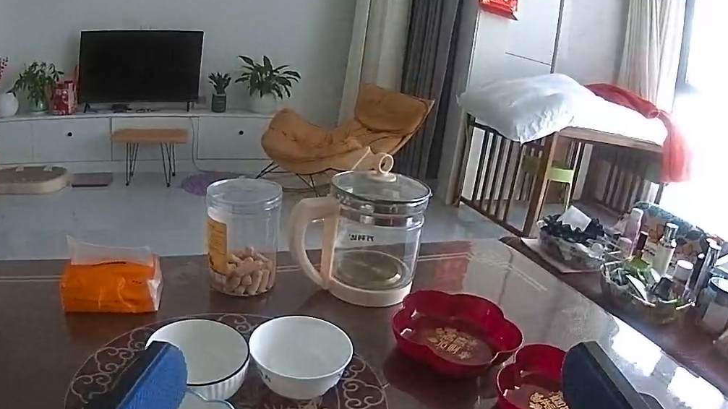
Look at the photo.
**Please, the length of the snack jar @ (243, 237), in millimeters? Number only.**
182

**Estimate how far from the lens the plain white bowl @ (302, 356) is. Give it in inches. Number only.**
19.6

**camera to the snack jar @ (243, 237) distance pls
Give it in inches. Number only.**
24.5

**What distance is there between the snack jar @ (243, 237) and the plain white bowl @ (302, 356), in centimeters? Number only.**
21.0

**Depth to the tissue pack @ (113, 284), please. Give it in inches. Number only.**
21.0

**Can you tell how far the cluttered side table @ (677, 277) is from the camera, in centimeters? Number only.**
95.0

